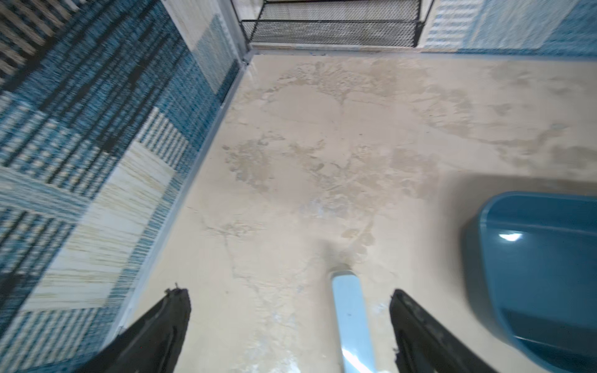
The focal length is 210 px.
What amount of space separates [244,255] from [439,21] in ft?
1.762

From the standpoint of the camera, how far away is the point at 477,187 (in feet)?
1.028

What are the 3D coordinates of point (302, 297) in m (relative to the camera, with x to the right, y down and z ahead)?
(0.018, 0.156, 0.298)

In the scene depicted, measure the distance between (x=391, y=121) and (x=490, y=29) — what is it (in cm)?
24.4

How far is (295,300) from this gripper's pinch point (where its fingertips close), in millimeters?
231

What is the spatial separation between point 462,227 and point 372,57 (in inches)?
14.30

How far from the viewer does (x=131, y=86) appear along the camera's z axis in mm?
340

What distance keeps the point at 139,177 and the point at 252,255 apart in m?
0.244

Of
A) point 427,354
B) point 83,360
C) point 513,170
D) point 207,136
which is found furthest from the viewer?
point 207,136

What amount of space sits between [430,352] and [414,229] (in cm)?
27.0

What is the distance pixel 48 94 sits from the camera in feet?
0.832

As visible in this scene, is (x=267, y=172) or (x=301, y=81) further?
(x=301, y=81)

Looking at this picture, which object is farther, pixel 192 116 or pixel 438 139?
pixel 192 116

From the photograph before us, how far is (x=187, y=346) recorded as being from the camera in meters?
0.300

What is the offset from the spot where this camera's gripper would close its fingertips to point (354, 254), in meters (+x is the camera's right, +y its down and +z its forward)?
(0.096, 0.051, 0.213)

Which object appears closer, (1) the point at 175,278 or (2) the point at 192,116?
(1) the point at 175,278

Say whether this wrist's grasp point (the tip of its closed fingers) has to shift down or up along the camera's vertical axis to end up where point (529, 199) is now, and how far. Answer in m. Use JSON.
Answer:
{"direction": "up", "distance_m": 0.030}

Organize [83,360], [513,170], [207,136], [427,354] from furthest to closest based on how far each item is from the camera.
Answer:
[207,136], [83,360], [513,170], [427,354]

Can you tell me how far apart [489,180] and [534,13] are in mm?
291

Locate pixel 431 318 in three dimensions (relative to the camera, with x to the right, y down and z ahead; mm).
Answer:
(53, 48, 77)

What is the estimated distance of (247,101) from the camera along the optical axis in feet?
1.570

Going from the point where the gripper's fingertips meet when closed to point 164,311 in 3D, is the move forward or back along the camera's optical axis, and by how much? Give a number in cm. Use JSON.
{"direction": "back", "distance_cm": 2.0}

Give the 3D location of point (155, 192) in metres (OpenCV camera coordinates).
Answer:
(-0.262, 0.022, 0.409)

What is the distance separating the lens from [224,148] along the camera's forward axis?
0.435 metres

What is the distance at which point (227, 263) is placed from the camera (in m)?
0.337

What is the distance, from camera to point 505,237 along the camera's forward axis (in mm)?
279

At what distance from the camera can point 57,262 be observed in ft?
0.952
